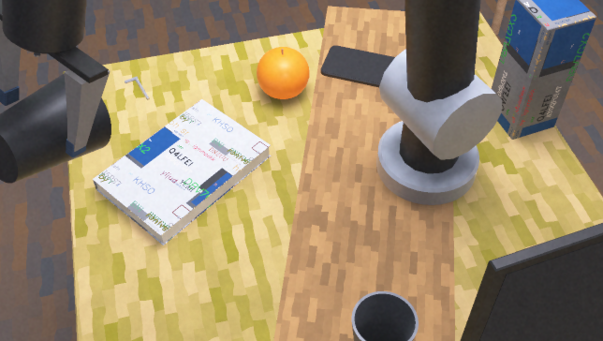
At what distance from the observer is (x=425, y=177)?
96.7cm

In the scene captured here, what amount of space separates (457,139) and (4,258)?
1.385 m

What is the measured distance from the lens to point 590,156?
2075 millimetres

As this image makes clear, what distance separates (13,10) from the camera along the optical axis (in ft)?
1.687

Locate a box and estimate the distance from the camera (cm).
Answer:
(540,59), 94.1 cm

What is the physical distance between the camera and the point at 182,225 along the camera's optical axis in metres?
0.951

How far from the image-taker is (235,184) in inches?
39.52

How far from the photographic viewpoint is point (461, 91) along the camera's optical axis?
2.807 feet

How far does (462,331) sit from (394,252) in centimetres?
13.1

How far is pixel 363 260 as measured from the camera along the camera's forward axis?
924 mm

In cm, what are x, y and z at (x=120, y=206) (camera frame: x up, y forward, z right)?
(-4.9, 97.4, -24.6)

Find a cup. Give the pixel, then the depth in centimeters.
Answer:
(36, 134), 58.7 centimeters

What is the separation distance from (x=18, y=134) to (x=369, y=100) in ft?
2.073

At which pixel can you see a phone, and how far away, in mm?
(356, 66), 1148 mm

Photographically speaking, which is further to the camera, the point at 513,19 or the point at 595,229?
the point at 513,19

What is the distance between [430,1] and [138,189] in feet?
1.520

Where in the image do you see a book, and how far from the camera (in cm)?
(182, 170), 98.9 cm

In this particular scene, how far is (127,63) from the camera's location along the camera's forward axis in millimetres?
1167

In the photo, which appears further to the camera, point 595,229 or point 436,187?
point 436,187

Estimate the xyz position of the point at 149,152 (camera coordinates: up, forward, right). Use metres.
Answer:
(0.026, 1.012, -0.214)
